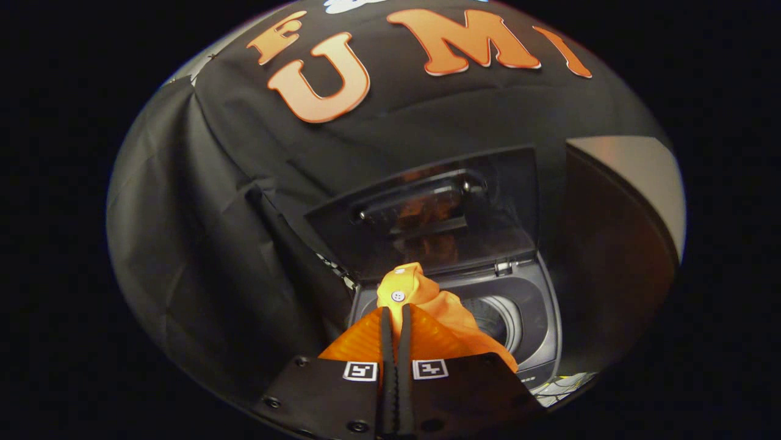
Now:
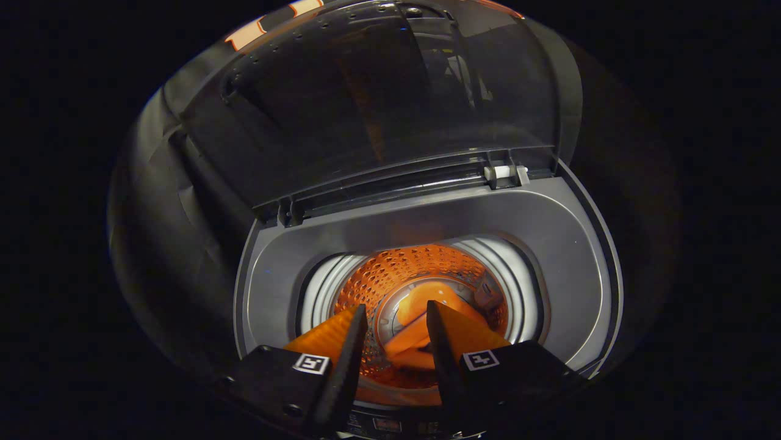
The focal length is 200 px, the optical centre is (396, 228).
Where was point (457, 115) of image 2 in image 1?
[485, 233]
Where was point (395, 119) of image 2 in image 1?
[452, 237]
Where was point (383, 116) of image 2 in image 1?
[446, 235]
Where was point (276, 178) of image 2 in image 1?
[377, 259]
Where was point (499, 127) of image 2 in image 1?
[508, 237]
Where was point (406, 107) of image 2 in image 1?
[459, 231]
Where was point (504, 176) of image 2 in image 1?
[504, 268]
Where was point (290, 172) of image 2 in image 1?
[388, 257]
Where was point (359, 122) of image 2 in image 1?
[433, 237]
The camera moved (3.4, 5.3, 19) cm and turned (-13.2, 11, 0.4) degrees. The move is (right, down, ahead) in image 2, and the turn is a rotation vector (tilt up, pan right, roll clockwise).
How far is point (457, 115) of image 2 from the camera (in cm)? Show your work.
Match in image 1: (485, 233)
Lens distortion: too large to triangulate
Depth by eye ~ 15.1 cm
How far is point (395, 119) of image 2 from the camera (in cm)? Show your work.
Match in image 1: (452, 237)
Lens distortion: too large to triangulate
Depth by eye ~ 16.1 cm
